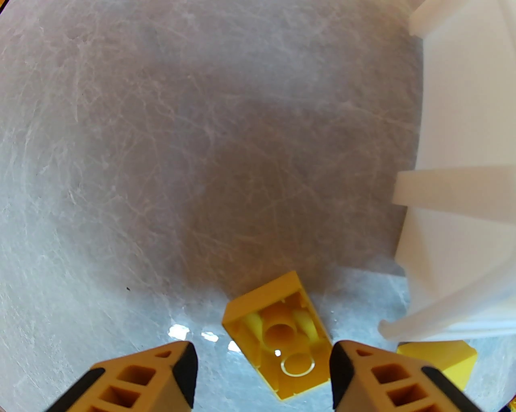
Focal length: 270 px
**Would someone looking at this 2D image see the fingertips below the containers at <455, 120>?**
Yes.

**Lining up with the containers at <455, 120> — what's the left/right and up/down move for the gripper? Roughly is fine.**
80 mm right and 80 mm up in the gripper's own frame.

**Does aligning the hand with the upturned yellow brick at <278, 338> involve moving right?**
yes

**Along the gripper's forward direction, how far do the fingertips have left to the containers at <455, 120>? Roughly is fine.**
17 mm from the fingertips.

